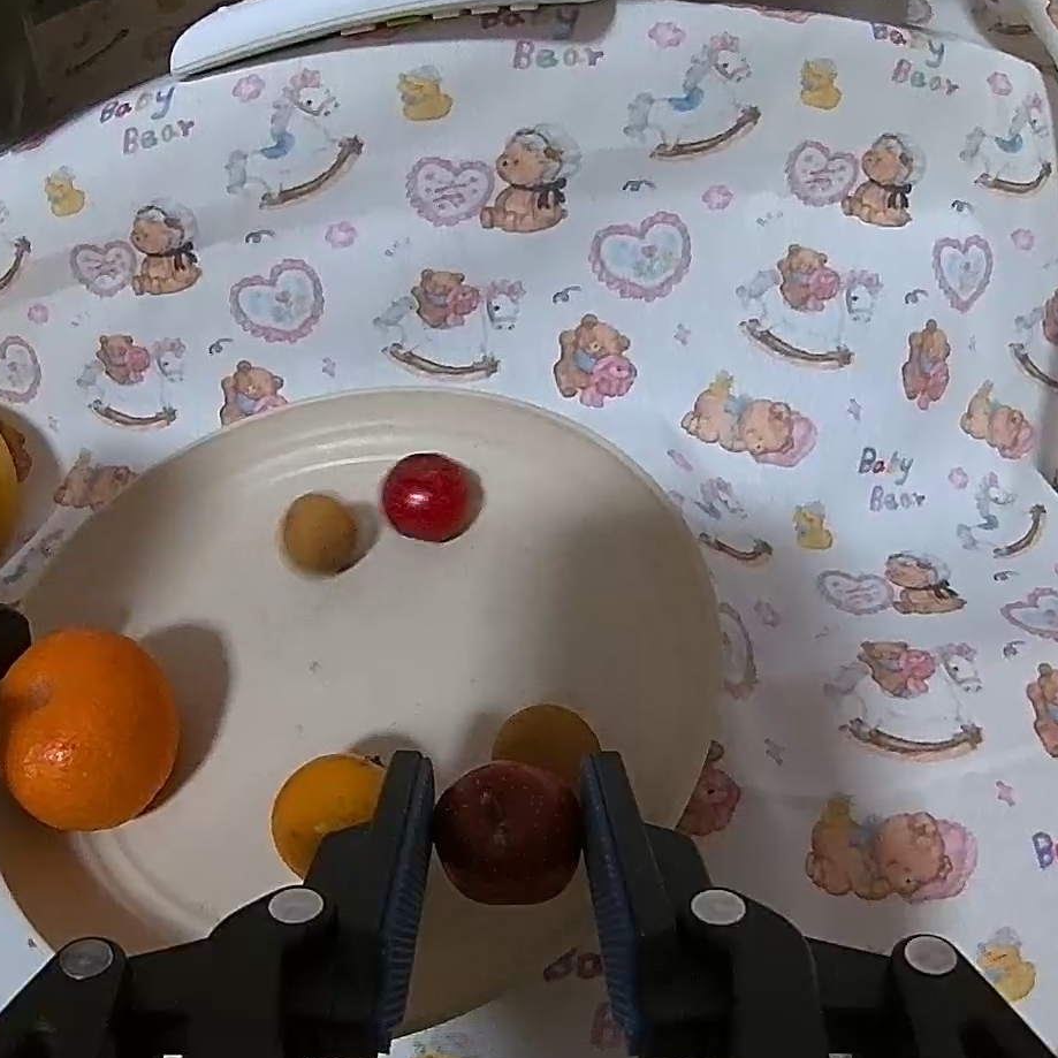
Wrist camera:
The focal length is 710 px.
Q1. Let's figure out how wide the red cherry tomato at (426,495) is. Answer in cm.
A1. 2.6 cm

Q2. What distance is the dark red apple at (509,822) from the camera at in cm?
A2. 10.4 cm

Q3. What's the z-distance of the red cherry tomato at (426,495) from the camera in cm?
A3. 19.7 cm

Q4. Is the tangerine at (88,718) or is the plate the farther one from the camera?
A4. the plate

